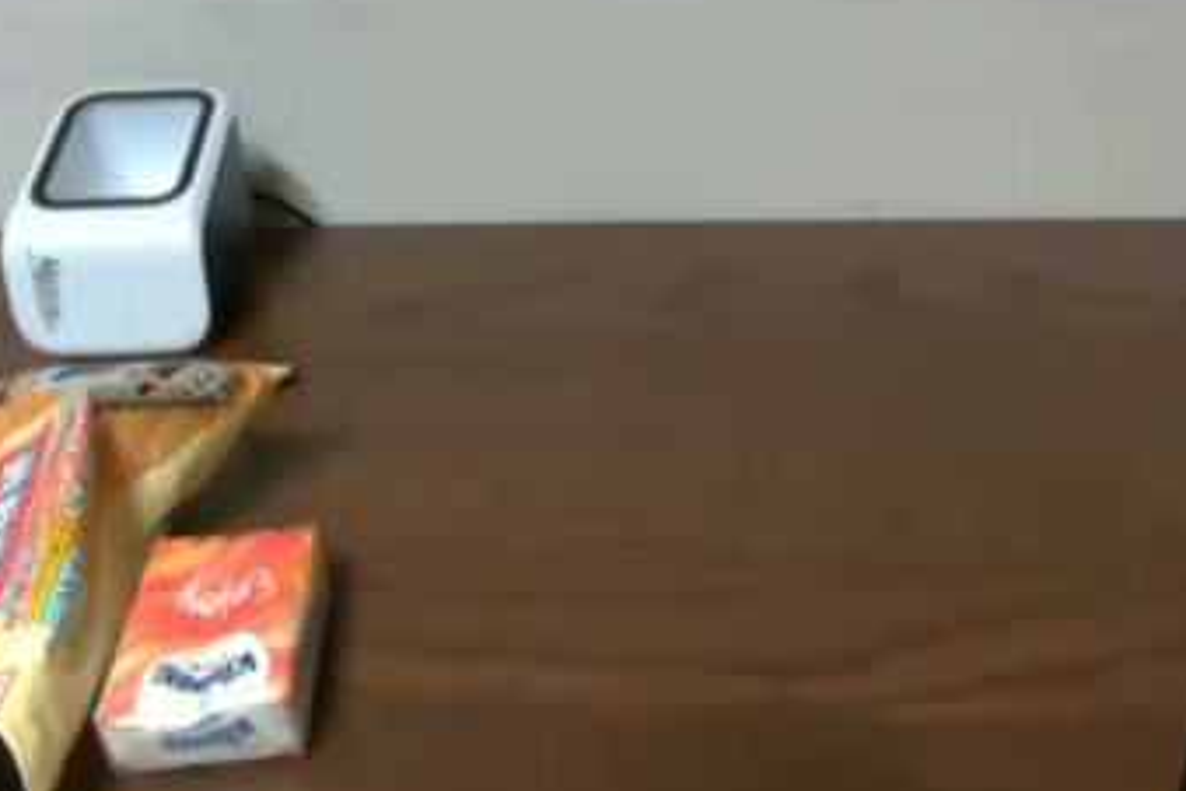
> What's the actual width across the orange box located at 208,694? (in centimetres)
5.3 centimetres
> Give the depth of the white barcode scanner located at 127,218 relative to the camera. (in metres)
0.481 metres
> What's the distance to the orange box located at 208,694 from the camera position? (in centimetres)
29.3 centimetres
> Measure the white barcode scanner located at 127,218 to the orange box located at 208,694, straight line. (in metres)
0.261 metres
